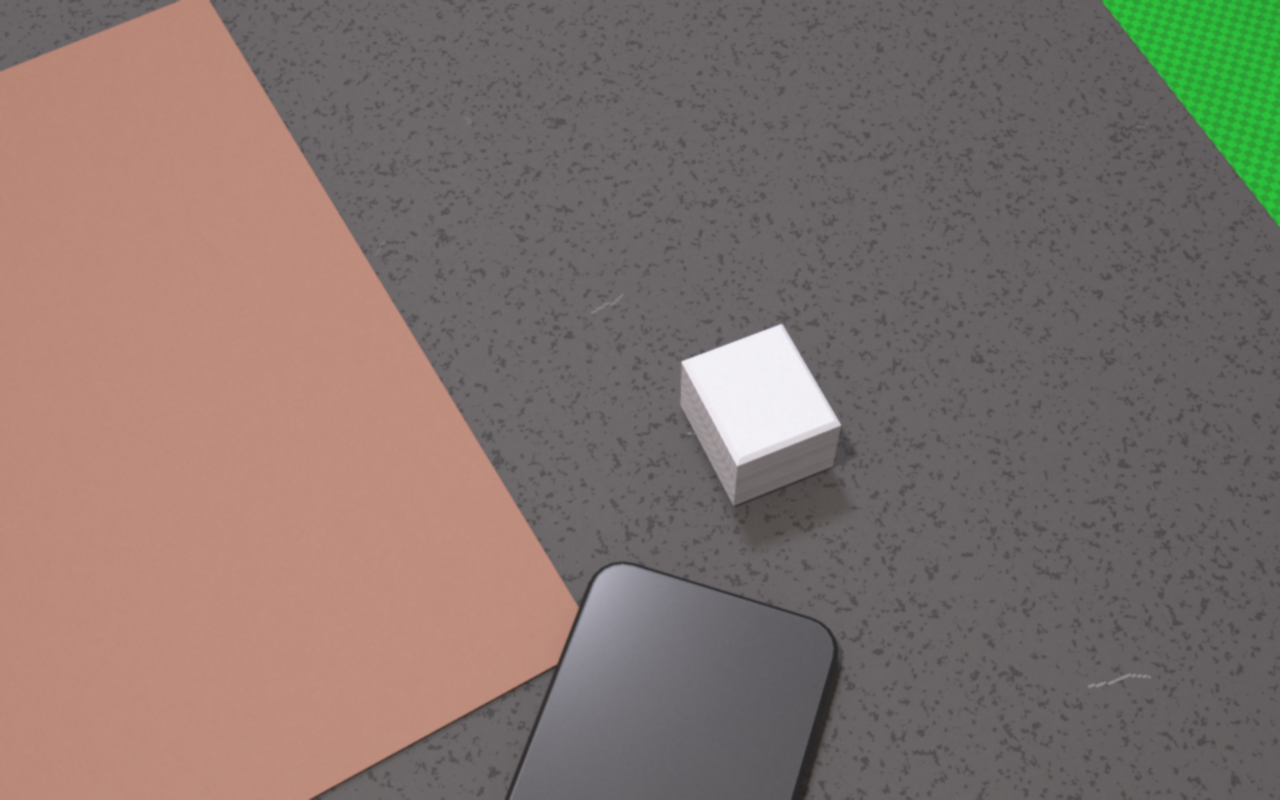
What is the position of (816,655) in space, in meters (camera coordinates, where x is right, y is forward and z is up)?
(0.046, 0.408, -0.067)

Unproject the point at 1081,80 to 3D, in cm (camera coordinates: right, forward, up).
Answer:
(14.8, 52.2, 10.7)

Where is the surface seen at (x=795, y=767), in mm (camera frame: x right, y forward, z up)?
(39, 393, -93)

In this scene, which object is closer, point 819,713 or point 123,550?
point 819,713

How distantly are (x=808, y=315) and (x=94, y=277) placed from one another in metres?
0.22

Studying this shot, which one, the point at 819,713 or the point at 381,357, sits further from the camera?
the point at 381,357

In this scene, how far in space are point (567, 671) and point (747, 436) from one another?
0.08m

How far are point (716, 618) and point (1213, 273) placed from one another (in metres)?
0.20

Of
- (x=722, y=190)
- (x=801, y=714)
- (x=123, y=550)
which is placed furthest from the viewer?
(x=722, y=190)

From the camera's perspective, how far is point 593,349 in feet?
1.53

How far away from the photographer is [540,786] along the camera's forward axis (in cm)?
39.1

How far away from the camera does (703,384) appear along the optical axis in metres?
0.43

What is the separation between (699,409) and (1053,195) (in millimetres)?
147

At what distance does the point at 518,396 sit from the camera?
460 mm

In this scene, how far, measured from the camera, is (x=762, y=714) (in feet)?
1.31

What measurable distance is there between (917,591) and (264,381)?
7.86 inches

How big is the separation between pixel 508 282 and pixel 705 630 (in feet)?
0.44

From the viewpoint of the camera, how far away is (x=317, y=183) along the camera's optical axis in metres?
0.50

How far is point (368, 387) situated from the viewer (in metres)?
0.46

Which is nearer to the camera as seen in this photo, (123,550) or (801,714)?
(801,714)

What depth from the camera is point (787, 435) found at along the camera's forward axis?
0.42 meters

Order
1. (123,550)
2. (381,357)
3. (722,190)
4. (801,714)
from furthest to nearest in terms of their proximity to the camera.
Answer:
(722,190), (381,357), (123,550), (801,714)

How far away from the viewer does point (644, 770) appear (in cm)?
39.3
